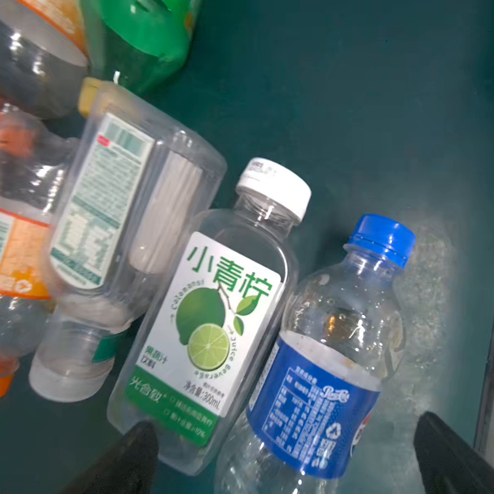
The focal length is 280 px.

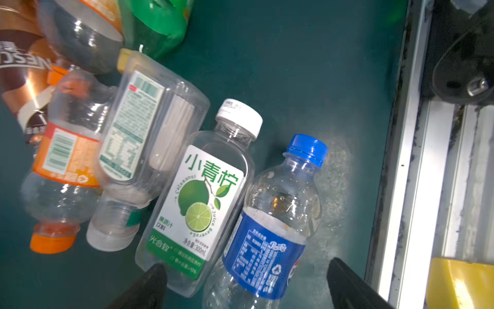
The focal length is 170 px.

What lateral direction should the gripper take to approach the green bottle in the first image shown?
left
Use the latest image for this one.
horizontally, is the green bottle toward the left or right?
left
